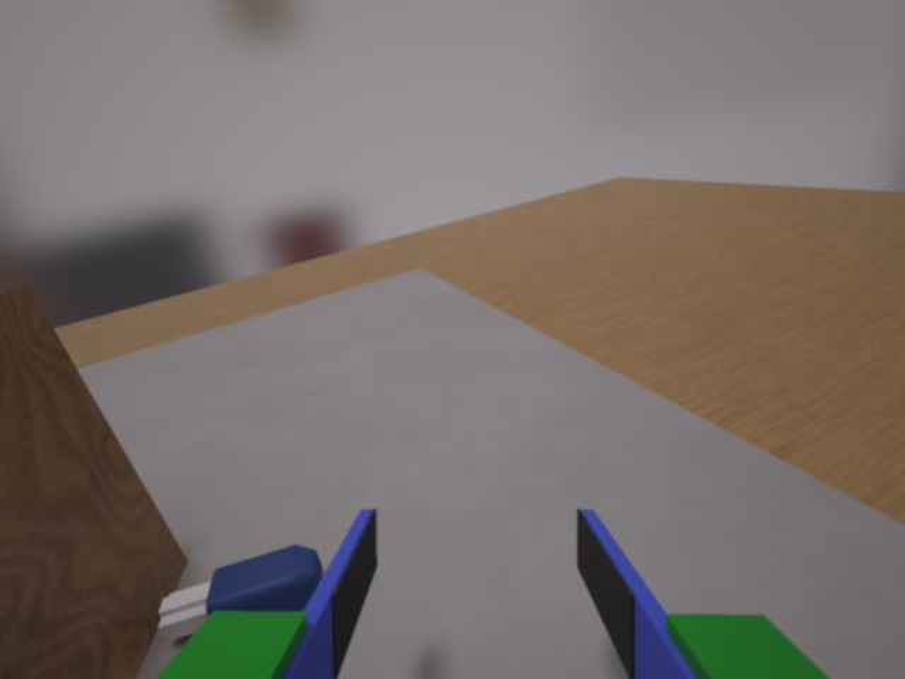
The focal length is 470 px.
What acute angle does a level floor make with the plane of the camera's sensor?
65°

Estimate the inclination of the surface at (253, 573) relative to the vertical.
90°

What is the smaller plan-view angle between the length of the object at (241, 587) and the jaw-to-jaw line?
15°

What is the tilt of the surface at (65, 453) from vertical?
0°

